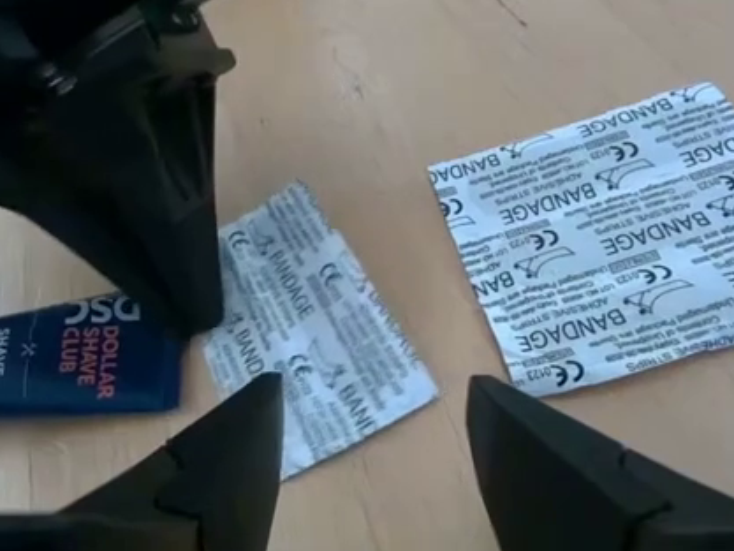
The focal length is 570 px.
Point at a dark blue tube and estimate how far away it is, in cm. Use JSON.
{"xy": [71, 359], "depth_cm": 17.2}
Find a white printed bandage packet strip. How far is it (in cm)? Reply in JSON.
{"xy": [653, 252], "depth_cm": 15.3}
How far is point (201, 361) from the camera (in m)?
0.176
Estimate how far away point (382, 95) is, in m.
0.210
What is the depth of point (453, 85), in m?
0.203
